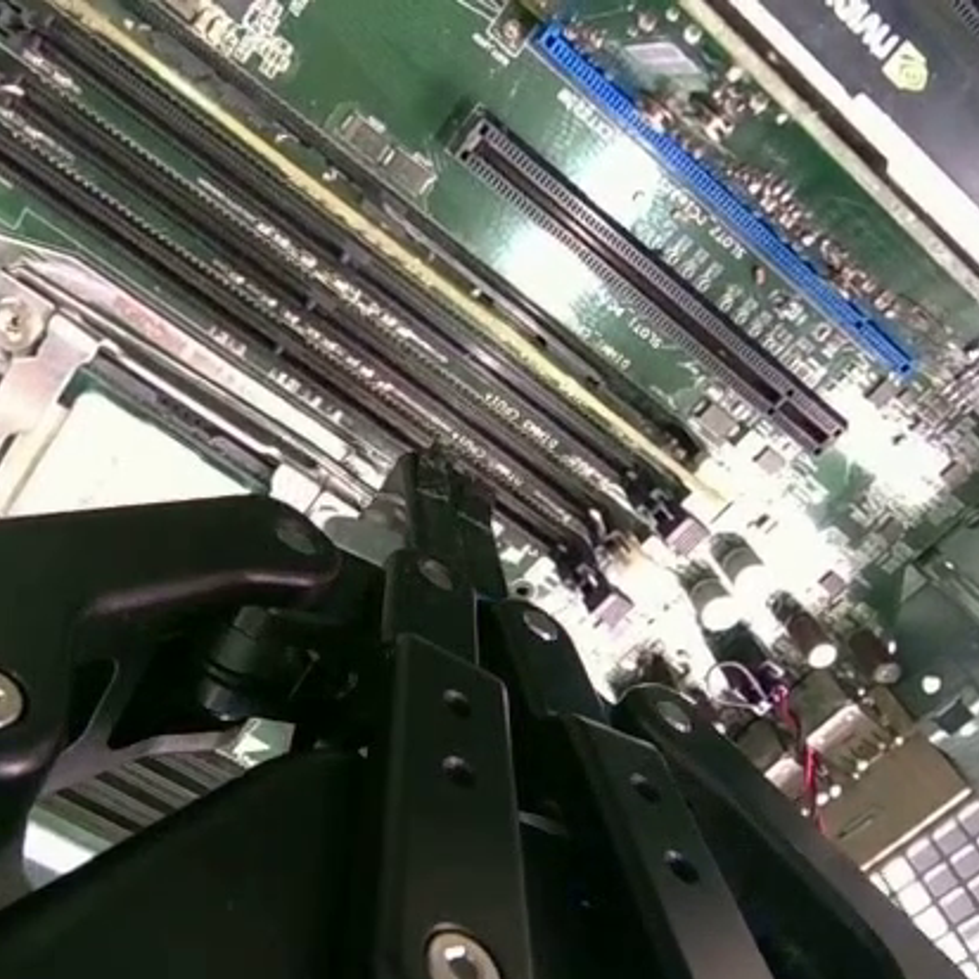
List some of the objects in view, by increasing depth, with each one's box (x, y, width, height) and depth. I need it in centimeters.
1. black expansion slot: [455, 109, 391, 344], 15.0 cm
2. black expansion slot: [5, 83, 630, 446], 16.4 cm

